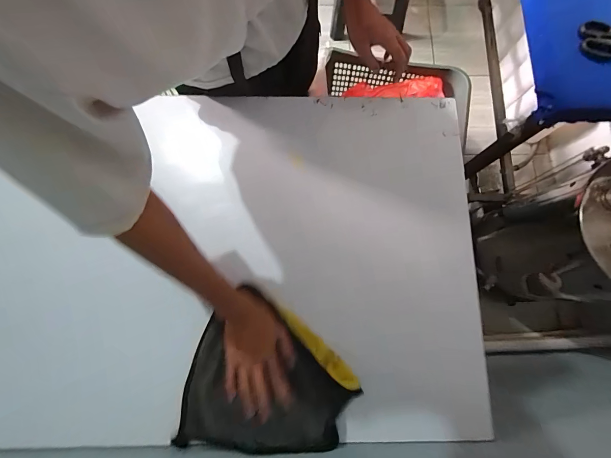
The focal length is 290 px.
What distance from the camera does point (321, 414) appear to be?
421 millimetres

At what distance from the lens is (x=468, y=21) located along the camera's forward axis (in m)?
1.40

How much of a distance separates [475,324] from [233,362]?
15.62 inches

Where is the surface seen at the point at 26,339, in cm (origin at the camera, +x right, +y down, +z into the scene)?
(-59.5, 23.7, 64.9)

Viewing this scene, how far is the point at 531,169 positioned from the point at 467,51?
0.65 metres

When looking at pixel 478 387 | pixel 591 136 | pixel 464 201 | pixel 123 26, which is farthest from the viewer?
pixel 591 136

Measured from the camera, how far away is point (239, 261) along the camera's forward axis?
19.60 inches

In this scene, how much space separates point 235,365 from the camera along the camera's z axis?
45.6 cm

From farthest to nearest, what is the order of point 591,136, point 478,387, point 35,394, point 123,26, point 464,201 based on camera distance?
1. point 591,136
2. point 35,394
3. point 464,201
4. point 478,387
5. point 123,26

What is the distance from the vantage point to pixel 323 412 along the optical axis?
1.386 ft

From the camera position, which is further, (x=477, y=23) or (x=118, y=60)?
(x=477, y=23)

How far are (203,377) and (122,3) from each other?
45.1 cm

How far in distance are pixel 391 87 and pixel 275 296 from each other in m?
0.98

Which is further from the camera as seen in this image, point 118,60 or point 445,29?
point 445,29

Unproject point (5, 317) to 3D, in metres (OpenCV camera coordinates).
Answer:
(-0.618, 0.184, 0.628)

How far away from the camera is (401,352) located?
1.665ft

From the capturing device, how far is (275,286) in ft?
1.62

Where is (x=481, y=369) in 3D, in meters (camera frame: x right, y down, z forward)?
(0.284, 0.226, 0.461)

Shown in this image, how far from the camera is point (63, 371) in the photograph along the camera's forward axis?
2.298 feet

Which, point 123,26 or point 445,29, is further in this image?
point 445,29

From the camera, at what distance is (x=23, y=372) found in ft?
2.01

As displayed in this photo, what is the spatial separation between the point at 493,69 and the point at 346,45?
26.57 inches

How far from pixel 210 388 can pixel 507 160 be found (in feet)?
3.99
